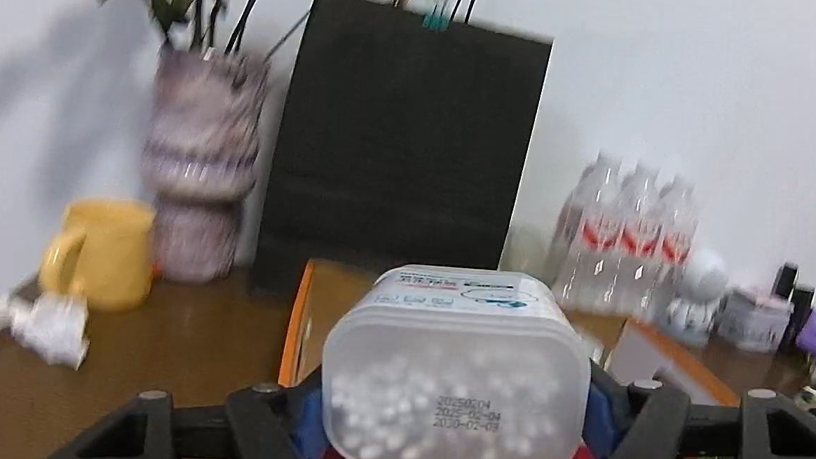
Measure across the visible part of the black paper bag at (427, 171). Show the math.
Actual span ≈ 25.2 cm
Edges: (278, 136), (517, 192)
Span in pixels = √((517 − 278)² + (192 − 136)²) = 245 px
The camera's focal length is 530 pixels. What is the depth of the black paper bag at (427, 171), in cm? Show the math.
Distance from the camera = focal length × actual span / span in pixels = 530 × 25.2 / 245 = 54.5 cm
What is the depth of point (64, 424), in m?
0.25
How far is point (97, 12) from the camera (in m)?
0.51
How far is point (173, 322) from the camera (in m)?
0.42
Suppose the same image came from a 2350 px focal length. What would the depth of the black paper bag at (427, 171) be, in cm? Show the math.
Distance from the camera = focal length × actual span / span in pixels = 2350 × 25.2 / 245 = 241.7 cm
